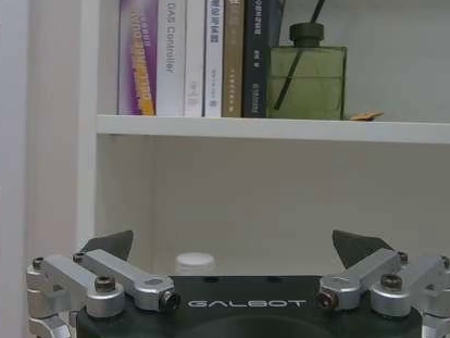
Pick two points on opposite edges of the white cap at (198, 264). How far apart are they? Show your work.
Physical size ~ 3.8 cm
Edge pixels: (176, 264), (214, 264)
Size in the image = 214 - 176 = 38 px
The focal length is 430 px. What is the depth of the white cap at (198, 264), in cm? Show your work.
Depth = focal length * physical size / size in the image = 430 * 3.8 / 38 = 43.0 cm
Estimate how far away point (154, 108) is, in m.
0.46
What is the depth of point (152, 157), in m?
0.62
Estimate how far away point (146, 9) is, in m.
0.46
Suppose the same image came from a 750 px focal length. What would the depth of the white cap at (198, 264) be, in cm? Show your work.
Depth = focal length * physical size / size in the image = 750 * 3.8 / 38 = 75.0 cm
